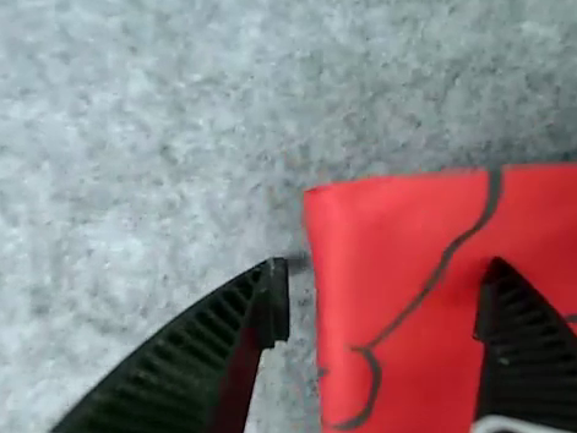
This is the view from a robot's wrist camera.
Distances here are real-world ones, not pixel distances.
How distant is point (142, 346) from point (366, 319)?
In the real scene, point (366, 319) and point (142, 346) are separated by 4.5 centimeters, point to point.
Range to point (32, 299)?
Point (32, 299) has a depth from the camera of 13.4 centimeters.
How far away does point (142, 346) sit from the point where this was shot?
In this image, the depth of point (142, 346) is roughly 10.0 centimeters.
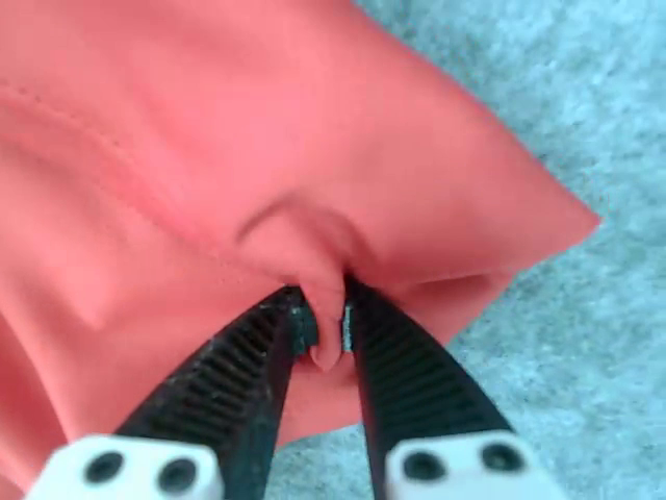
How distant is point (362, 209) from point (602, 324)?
In the real scene, point (602, 324) and point (362, 209) are separated by 6.8 centimeters, point to point.
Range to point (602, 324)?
Point (602, 324) has a depth from the camera of 11.9 centimeters.
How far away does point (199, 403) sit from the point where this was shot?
In this image, the depth of point (199, 403) is roughly 9.0 centimeters.
